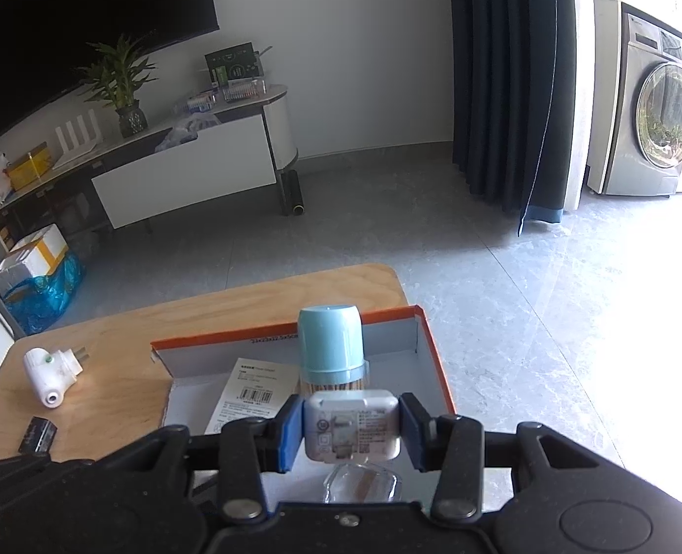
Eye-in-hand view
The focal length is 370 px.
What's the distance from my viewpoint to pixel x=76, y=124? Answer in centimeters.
118.0 cm

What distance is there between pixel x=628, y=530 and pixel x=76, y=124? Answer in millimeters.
1806 mm

